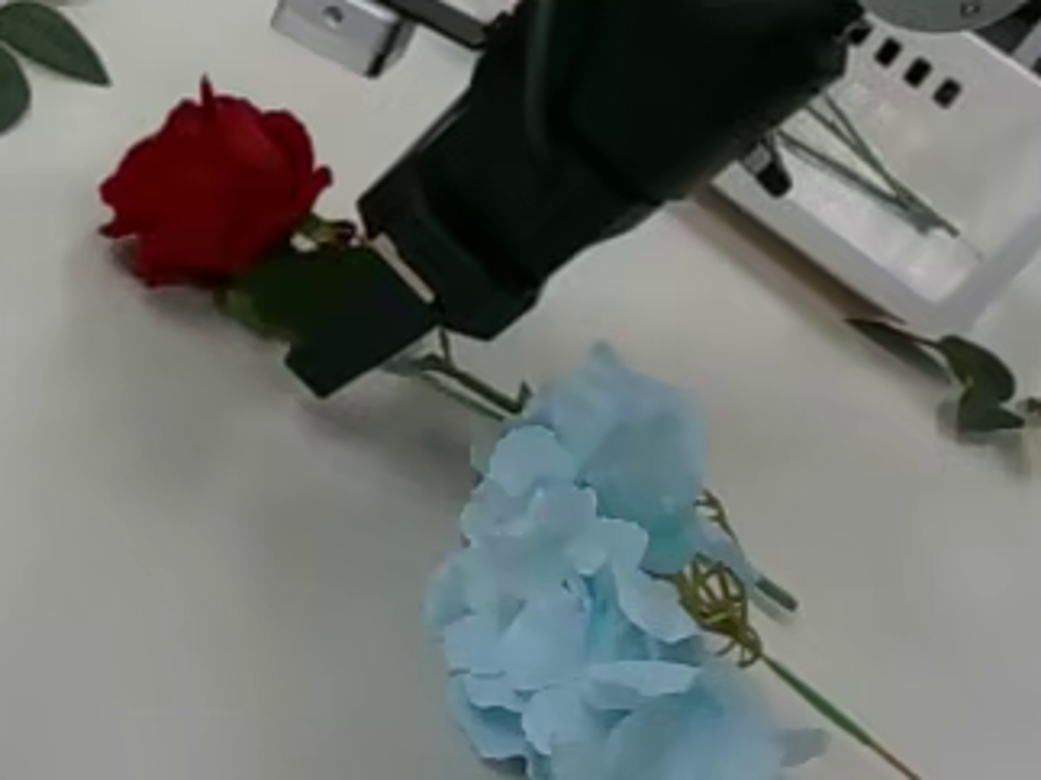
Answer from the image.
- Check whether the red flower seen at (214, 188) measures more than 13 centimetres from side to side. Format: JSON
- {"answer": false}
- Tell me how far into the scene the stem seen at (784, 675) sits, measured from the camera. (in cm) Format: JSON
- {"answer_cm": 46}
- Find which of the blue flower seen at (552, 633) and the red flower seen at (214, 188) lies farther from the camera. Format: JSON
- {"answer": "red flower"}
